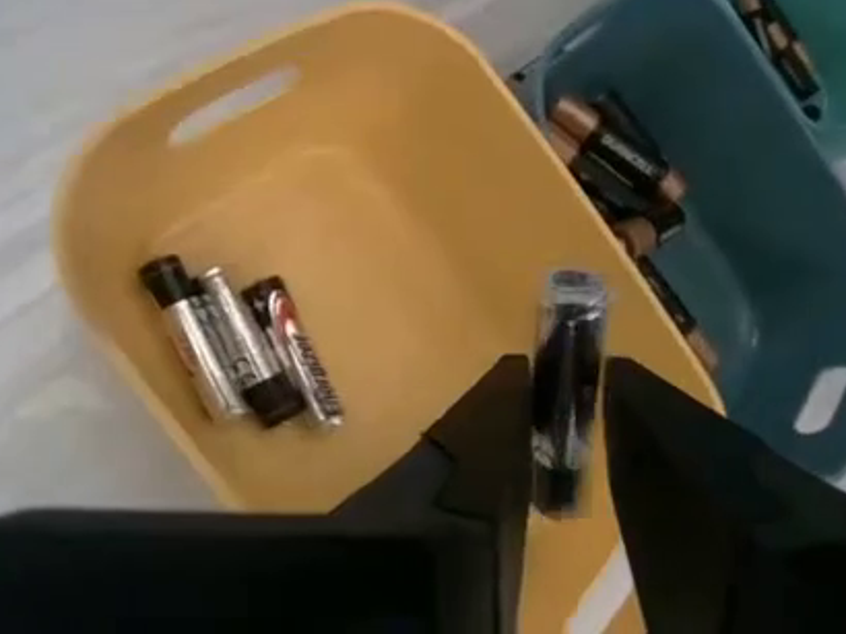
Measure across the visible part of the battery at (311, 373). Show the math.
Real size ≈ 4.3 cm
Opposite edges: (258, 281), (341, 424)
Size in the image = √((341 − 258)² + (424 − 281)²) = 165 px
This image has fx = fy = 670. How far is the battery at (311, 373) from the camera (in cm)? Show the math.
Depth = focal length × real size ÷ size in the image = 670 × 4.3 ÷ 165 = 17.5 cm
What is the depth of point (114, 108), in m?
0.176
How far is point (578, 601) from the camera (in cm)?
16.7
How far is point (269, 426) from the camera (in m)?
0.167
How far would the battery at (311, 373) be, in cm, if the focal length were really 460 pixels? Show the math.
Depth = focal length × real size ÷ size in the image = 460 × 4.3 ÷ 165 = 12.0 cm
